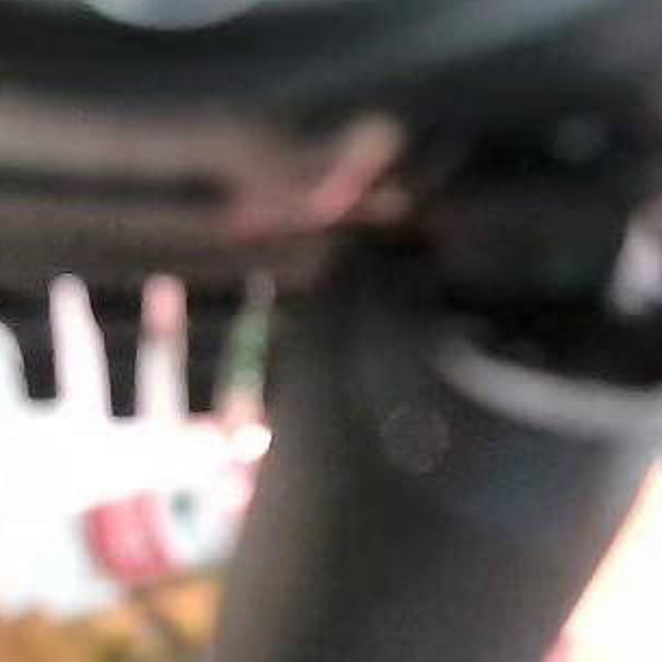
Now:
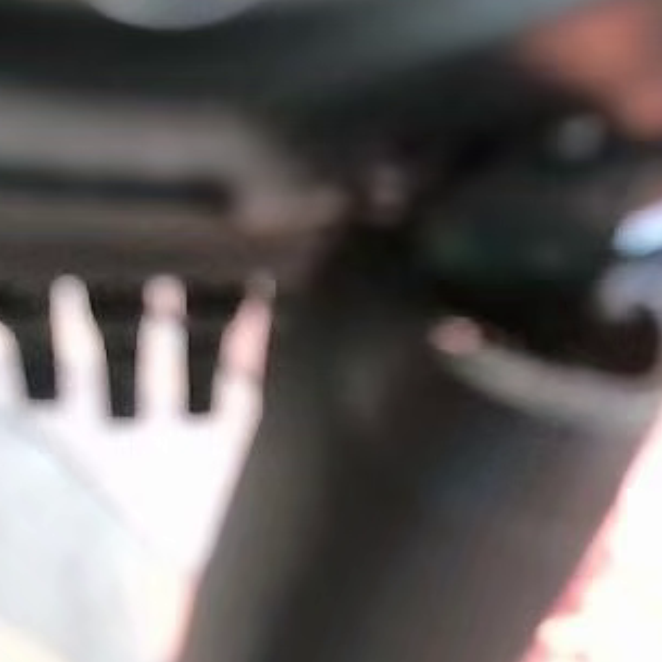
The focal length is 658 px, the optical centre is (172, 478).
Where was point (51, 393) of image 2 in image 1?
on the gripper
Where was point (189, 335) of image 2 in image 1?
on the gripper
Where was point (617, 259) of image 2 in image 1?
on the gripper
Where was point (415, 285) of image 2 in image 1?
on the gripper
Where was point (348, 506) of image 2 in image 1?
on the gripper
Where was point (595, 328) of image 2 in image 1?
on the gripper
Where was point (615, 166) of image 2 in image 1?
on the gripper
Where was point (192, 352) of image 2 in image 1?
on the gripper
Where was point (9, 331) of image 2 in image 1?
on the gripper
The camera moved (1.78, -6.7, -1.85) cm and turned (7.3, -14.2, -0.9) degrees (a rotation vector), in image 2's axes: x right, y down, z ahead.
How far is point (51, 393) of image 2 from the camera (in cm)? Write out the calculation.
In image 1: it moves with the camera, so can't triangulate
Estimated depth ~ 16.7 cm
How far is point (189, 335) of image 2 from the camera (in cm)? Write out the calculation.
In image 1: it moves with the camera, so can't triangulate
Estimated depth ~ 12.9 cm
